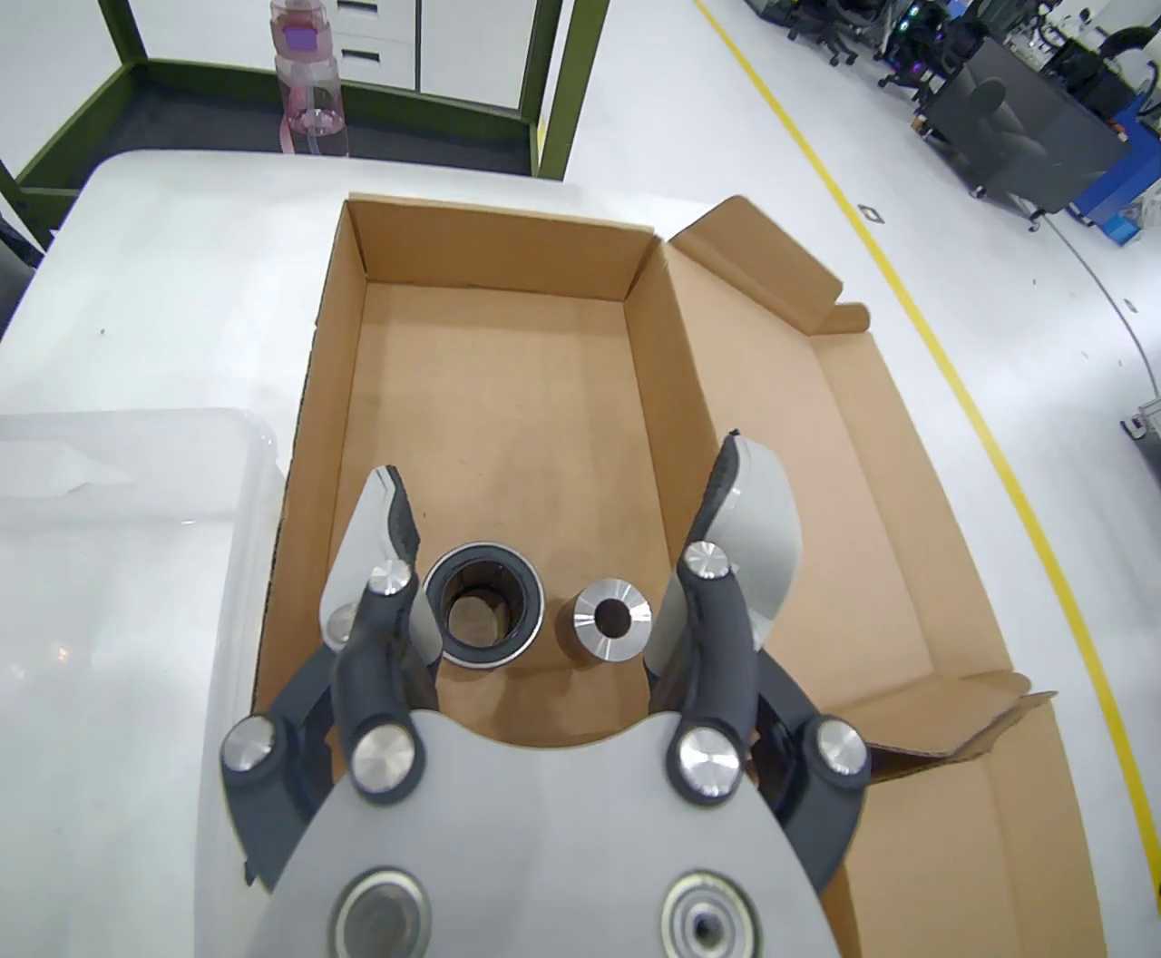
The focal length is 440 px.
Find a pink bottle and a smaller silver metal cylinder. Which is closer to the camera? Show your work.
Pink bottle: at (307, 83), depth ≈ 51.3 cm
Smaller silver metal cylinder: at (614, 645), depth ≈ 20.3 cm
Compare the depths: 20.3 < 51.3
Answer: smaller silver metal cylinder
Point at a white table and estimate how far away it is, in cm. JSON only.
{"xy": [180, 228], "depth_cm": 32.0}
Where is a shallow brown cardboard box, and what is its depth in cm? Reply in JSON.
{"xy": [491, 389], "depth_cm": 30.7}
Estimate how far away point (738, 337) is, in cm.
31.6
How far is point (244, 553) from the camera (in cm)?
14.9
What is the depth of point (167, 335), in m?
0.283
